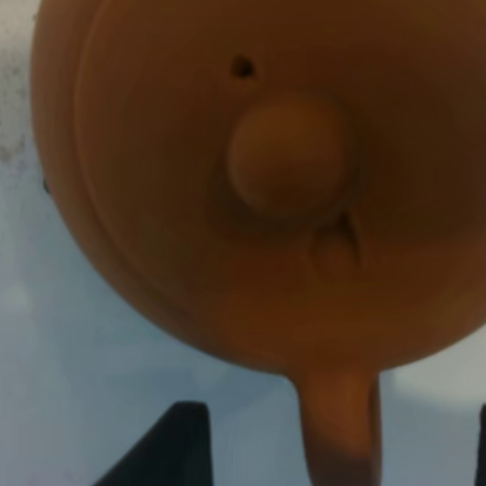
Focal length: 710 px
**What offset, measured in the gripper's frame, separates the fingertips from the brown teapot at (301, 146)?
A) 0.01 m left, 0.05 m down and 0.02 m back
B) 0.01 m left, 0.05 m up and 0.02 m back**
B)

